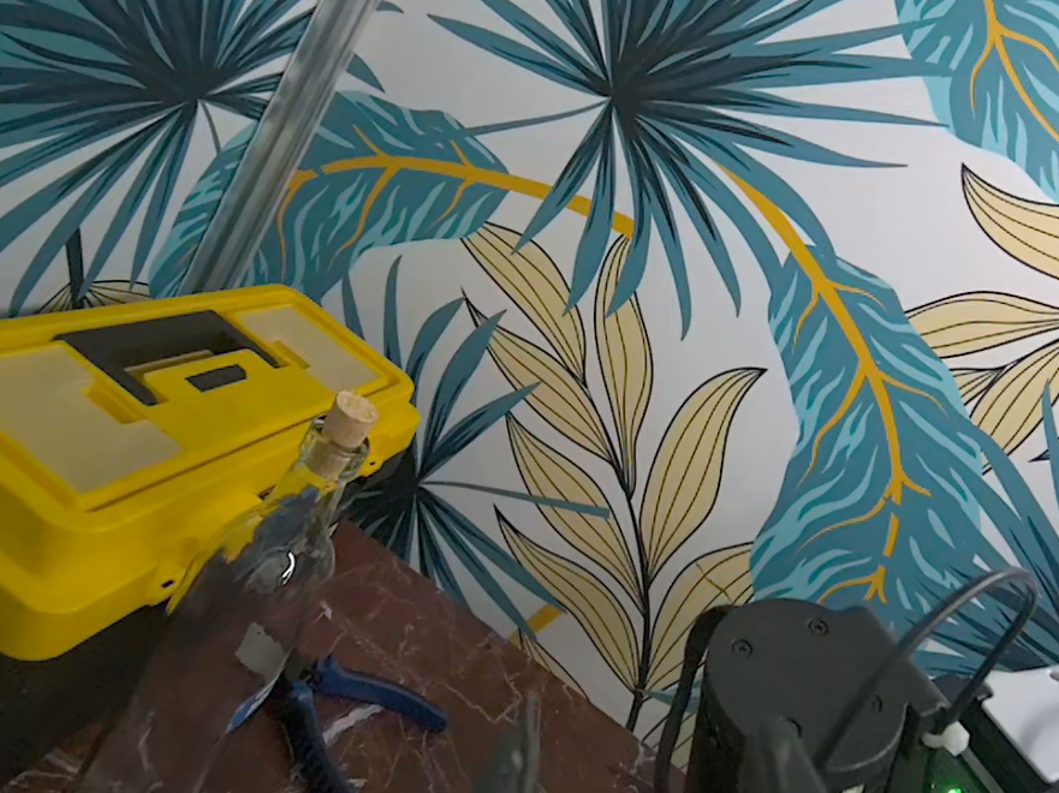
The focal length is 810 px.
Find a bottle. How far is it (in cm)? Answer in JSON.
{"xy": [248, 603], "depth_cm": 38.0}
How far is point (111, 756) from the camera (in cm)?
40.2
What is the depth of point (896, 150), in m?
0.70
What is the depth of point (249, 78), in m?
0.72
